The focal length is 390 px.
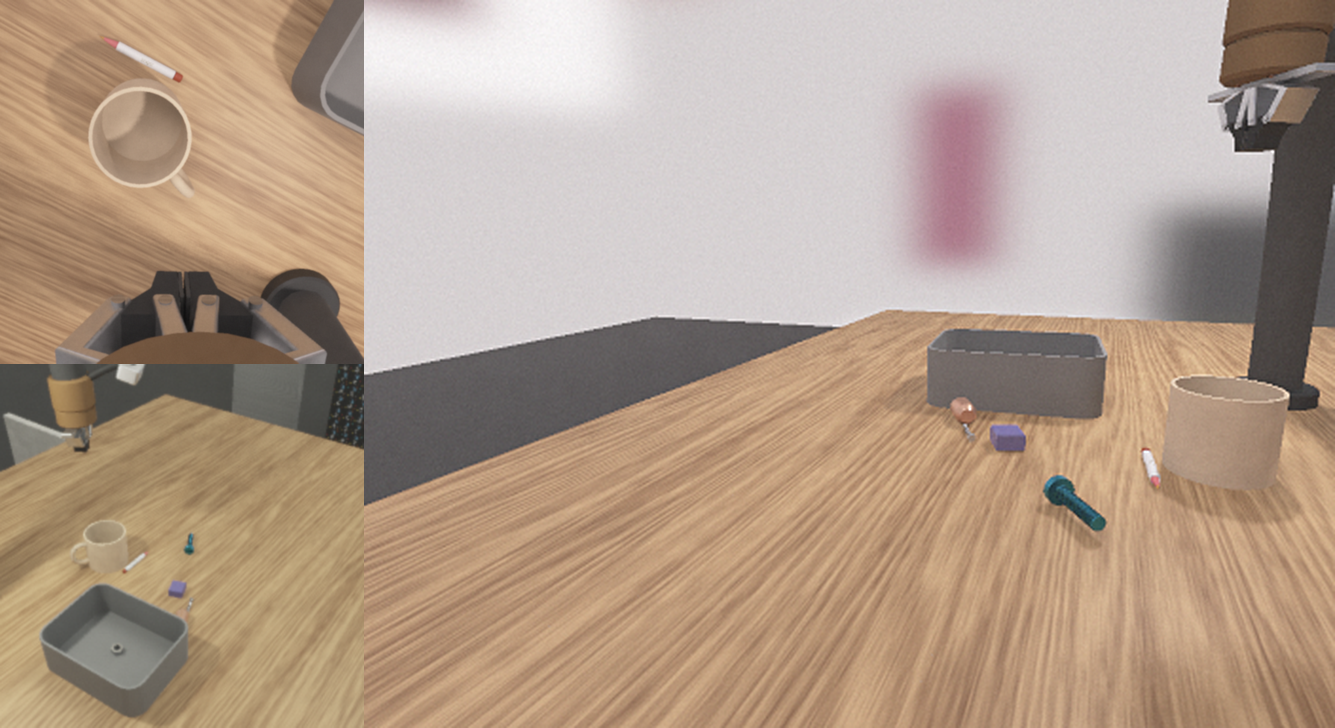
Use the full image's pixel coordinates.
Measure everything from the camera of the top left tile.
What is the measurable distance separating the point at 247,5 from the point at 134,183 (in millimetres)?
196

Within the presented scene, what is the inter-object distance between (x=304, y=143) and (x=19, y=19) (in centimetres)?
30.6

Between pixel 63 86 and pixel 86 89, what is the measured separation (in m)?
0.02

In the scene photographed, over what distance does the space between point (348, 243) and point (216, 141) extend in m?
0.20

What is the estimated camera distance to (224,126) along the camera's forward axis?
40.7 centimetres

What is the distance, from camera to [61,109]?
38.8cm

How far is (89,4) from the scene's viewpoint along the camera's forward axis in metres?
0.36

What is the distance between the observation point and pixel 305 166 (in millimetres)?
428

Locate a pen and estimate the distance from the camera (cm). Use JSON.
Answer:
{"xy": [144, 60], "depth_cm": 37.1}

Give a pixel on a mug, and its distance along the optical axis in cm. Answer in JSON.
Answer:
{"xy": [142, 135], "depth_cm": 39.9}

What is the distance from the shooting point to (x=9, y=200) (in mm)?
416

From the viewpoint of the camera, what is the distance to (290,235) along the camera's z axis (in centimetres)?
45.6

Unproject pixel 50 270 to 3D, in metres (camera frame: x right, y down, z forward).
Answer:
(-0.152, 0.103, 0.449)

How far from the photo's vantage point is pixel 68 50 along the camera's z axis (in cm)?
37.0

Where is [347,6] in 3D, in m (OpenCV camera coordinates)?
(0.139, -0.148, 0.341)

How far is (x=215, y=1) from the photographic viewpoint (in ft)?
1.20
